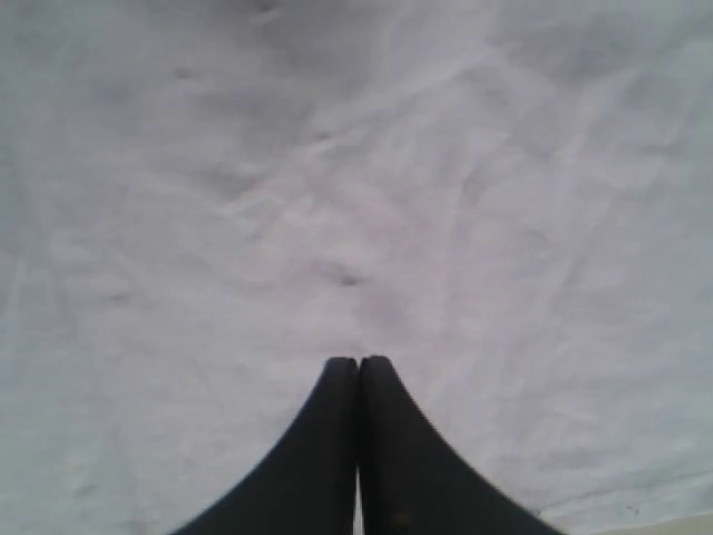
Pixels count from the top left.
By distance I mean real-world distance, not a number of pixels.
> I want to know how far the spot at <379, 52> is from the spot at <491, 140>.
4.1cm
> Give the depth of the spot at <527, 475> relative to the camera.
20.9cm
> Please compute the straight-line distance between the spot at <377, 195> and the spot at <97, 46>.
8.1cm
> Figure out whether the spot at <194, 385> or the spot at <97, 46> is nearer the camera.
The spot at <97, 46>
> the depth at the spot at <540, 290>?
17.8cm
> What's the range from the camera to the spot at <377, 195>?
15.9cm
